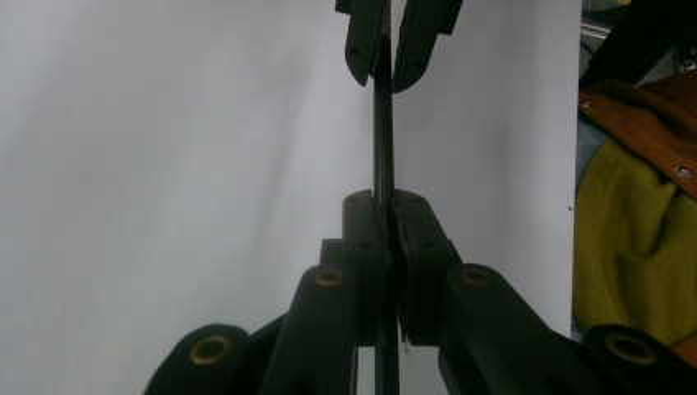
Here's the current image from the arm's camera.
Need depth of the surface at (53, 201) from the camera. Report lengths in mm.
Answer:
~152 millimeters.
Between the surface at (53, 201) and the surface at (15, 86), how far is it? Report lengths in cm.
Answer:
~6.4 centimeters.
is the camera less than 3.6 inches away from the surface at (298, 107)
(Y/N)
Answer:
N.
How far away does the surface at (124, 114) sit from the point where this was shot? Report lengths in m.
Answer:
~0.168 meters.
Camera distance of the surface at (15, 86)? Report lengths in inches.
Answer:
~6.6 inches.
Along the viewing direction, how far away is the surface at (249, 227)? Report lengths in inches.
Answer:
~6.2 inches.
